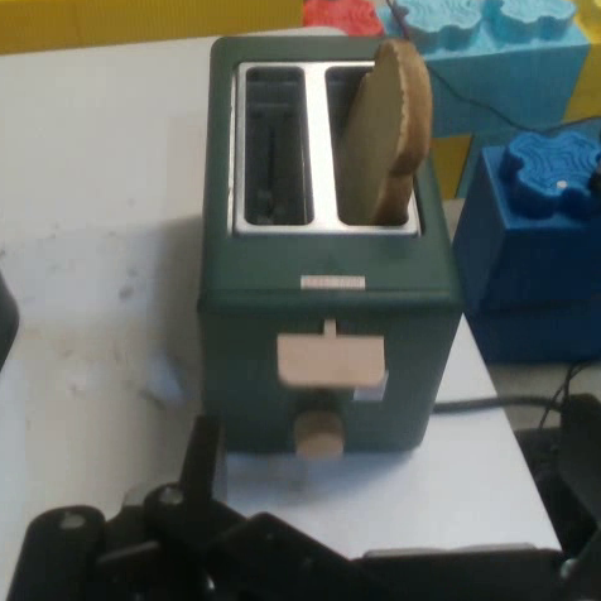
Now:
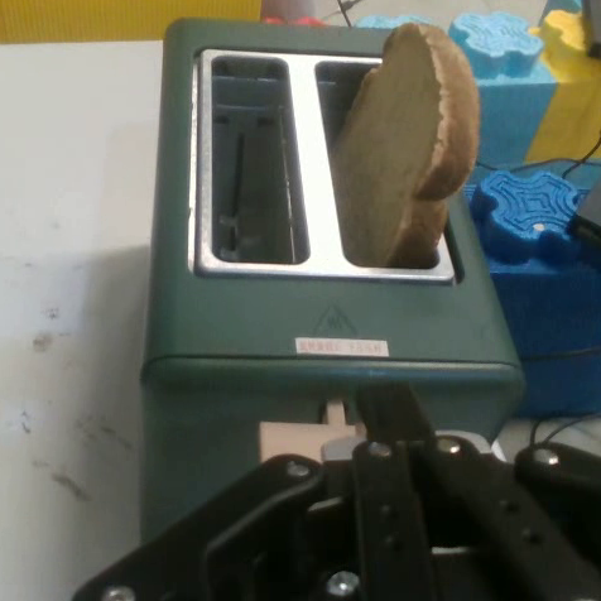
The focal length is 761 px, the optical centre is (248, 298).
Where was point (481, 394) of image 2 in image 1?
[432, 312]
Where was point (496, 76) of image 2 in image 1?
[531, 40]
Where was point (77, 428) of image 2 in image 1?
[154, 356]
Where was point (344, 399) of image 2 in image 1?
[335, 319]
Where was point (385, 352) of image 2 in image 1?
[363, 284]
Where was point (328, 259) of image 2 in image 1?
[327, 221]
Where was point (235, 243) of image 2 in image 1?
[270, 210]
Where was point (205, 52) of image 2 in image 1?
[241, 65]
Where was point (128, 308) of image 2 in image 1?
[189, 266]
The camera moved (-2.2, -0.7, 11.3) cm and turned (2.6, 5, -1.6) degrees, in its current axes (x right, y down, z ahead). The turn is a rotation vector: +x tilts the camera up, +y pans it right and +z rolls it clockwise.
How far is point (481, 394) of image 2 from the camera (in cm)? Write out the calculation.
In image 1: (432, 312)
Lens distortion: small
Corrected for the turn = (432, 312) rotated by (-2.6, -5, 1.6) degrees = (362, 350)
Parallax in x = 362 - 481 = -119 px
Pixels from centre = 362 - 248 = 114 px
Depth = (focal length * move right - pixels from centre * move ahead) / parallax = (761 * (-2.2) - 114 * 11.3) / (-119) = (-1674.2 - 1288.2) / (-119) = -2962.4 / (-119) = 24.9 cm
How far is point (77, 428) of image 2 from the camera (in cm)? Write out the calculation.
In image 1: (154, 356)
Lens distortion: small
Corrected for the turn = (154, 356) rotated by (-2.6, -5, 1.6) degrees = (83, 388)
Parallax in y = 388 - 428 = -40 px
Pixels from centre = 388 - 298 = 90 px
Depth = (focal length * move down - pixels from centre * move ahead) / parallax = (761 * (-0.7) - 90 * 11.3) / (-40) = (-532.7 - 1017) / (-40) = -1549.7 / (-40) = 38.7 cm
